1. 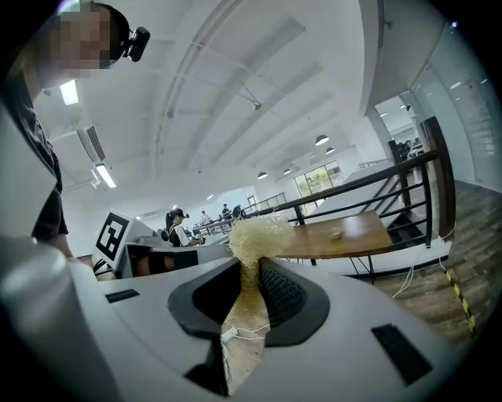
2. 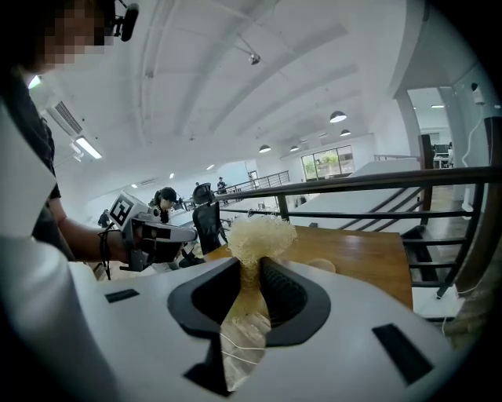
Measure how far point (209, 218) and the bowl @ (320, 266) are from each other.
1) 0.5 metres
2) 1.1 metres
2
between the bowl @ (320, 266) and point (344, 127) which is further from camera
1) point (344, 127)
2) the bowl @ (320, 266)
1
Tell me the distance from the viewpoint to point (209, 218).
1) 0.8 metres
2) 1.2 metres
2
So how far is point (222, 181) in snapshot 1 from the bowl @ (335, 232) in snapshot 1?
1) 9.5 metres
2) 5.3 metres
2
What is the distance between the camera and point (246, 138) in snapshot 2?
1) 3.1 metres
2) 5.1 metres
2
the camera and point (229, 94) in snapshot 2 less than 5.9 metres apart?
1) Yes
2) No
1
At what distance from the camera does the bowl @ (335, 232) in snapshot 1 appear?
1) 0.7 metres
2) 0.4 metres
1
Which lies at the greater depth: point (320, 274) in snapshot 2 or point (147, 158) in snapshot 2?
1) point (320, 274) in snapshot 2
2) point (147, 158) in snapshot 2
2
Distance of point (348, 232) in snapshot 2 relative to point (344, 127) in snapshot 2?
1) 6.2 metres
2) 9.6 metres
1
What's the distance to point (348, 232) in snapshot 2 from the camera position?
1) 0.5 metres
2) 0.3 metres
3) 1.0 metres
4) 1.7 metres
1
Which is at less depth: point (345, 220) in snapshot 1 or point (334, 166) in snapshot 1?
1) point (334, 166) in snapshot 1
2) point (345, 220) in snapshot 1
2
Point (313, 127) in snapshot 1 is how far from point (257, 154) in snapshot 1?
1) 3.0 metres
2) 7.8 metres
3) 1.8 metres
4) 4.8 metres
1
